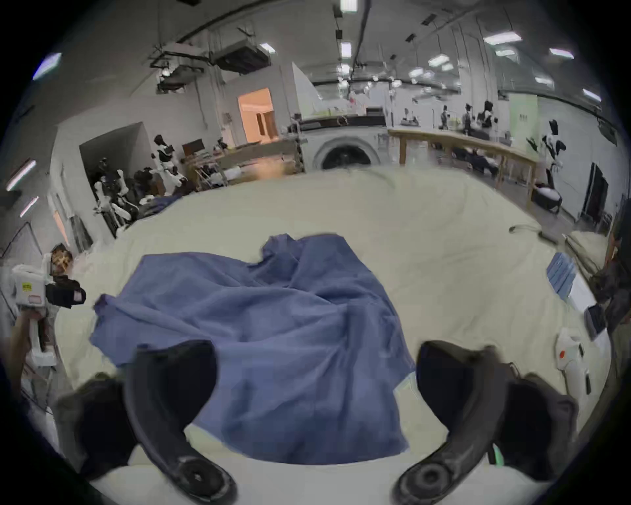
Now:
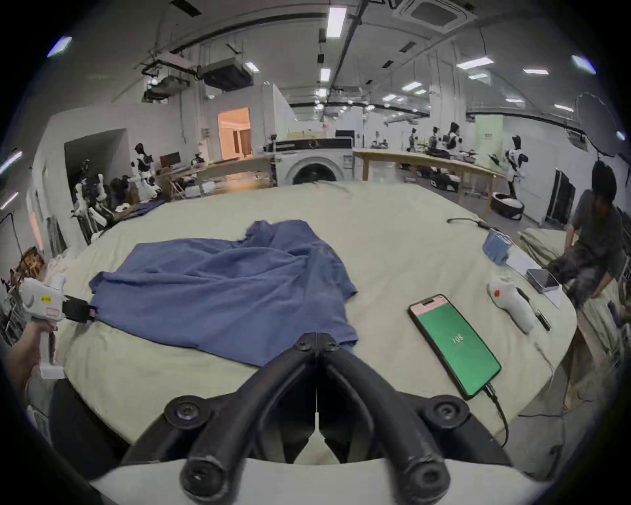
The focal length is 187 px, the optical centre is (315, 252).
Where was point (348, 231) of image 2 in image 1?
[399, 246]
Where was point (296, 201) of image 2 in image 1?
[328, 195]
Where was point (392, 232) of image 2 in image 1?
[454, 249]
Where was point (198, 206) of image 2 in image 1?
[216, 202]
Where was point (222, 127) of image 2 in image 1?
[243, 110]
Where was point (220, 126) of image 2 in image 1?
[241, 109]
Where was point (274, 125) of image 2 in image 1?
[298, 105]
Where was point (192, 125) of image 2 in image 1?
[212, 110]
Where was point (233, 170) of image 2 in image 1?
[257, 154]
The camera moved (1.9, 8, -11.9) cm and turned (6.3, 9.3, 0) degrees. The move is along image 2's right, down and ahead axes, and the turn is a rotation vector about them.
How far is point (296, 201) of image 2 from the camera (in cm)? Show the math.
Same point in image 1: (328, 195)
Lens distortion: small
Without the rotation = (328, 195) rotated by (-6.3, -9.3, 0) degrees = (298, 217)
Disparity in y = 217 - 201 = 16 px
Pixels from centre = 217 - 252 = -35 px
Depth = (focal length * move down - pixels from centre * move ahead) / disparity = (187 * 8 - (-35) * (-11.9)) / 16 = (1496 - 416.5) / 16 = 1079.5 / 16 = 67.5 cm
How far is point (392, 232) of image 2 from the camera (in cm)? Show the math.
Same point in image 1: (454, 249)
Lens distortion: too large to triangulate
Depth ≈ 45.2 cm
